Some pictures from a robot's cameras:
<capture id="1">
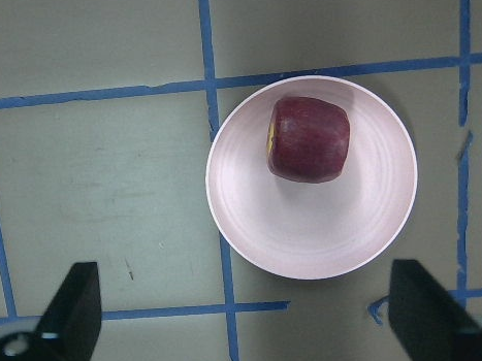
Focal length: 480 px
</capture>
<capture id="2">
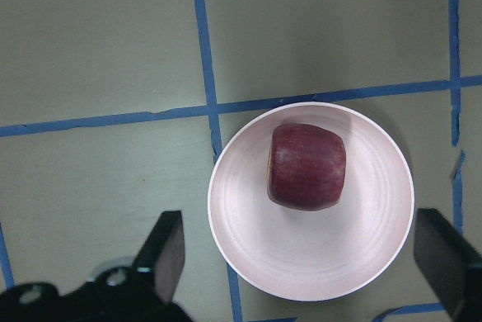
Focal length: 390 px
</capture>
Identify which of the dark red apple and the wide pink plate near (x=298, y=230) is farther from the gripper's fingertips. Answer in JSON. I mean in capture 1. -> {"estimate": "wide pink plate"}
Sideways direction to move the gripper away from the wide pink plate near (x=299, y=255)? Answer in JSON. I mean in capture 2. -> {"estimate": "left"}
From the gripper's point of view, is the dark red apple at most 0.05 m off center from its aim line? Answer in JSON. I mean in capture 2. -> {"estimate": true}
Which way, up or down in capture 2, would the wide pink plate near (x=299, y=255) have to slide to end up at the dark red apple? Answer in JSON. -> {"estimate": "up"}
